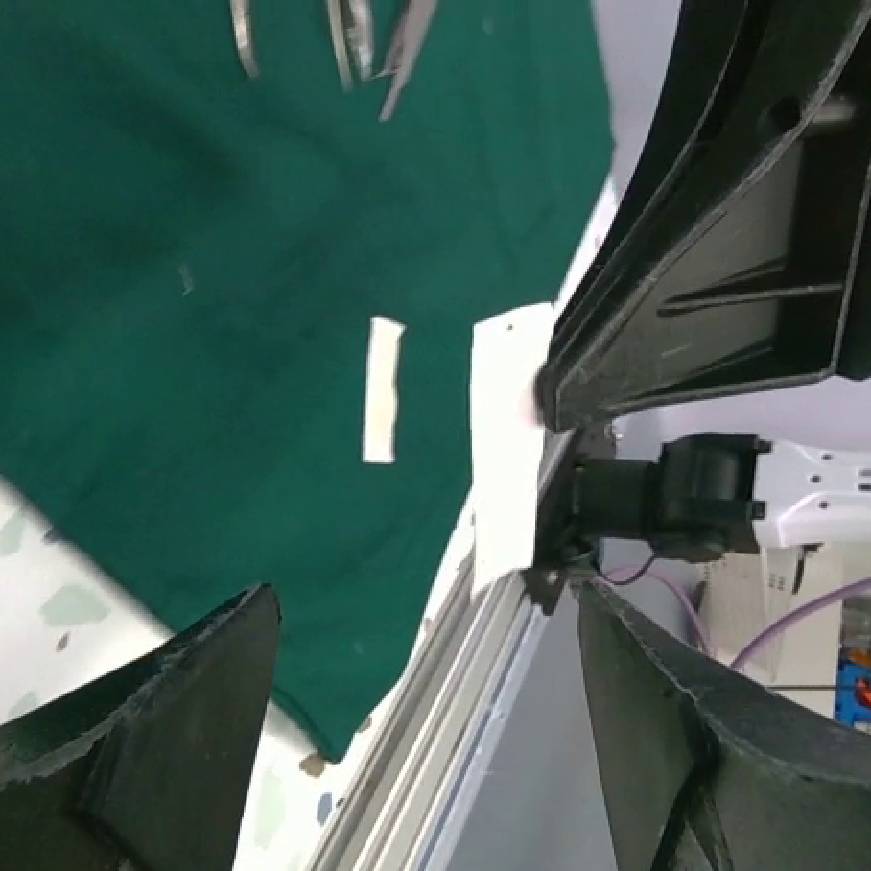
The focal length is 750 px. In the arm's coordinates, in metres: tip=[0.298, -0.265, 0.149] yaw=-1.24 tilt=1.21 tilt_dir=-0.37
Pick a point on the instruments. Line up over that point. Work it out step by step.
Instruments: pixel (353, 37)
Going straight down, the gripper lands at: (23, 535)
Gap right in the image ≈ 0.151 m
Gap up in the image ≈ 0.211 m
Image right, in the arm's axes = (cos(yaw), sin(yaw)) = (cos(-1.24), sin(-1.24)) = (0.325, -0.946)
Image up, in the arm's axes = (-sin(yaw), cos(yaw)) = (0.946, 0.325)
Move = gap right * image right + gap up * image up = 0.151 * (0.325, -0.946) + 0.211 * (0.946, 0.325) = (0.249, -0.074) m
New position = tip + move = (0.298, -0.265) + (0.249, -0.074) = (0.547, -0.339) m
Distance to move = sqrt(0.249^2 + (-0.074)^2) = 0.260 m
Lined up to begin with (within 0.02 m)? 0.260 >= 0.02, so no
